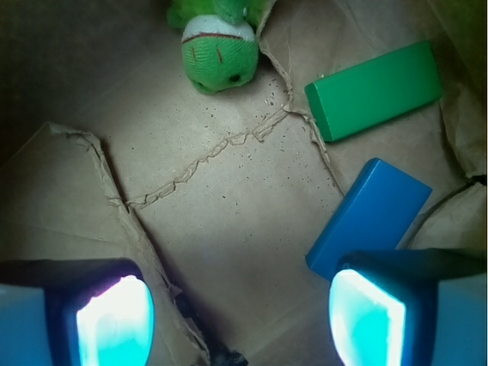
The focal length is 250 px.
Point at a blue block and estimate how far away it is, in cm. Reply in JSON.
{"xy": [371, 215], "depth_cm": 13.0}
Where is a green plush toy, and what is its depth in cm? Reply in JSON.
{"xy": [220, 47], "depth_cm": 11.5}
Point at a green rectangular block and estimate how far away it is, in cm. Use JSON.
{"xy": [375, 91], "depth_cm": 12.8}
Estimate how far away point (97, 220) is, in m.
0.148
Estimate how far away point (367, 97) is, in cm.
12.9
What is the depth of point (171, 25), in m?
0.140
